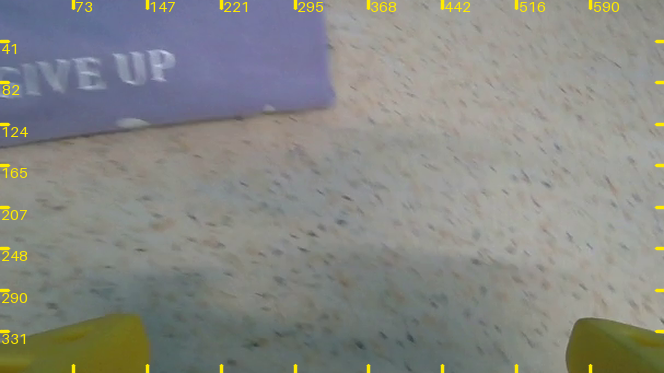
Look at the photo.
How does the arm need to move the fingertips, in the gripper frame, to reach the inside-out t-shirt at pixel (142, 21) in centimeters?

left by 8.1 cm / up by 5.5 cm / forward by 10.1 cm

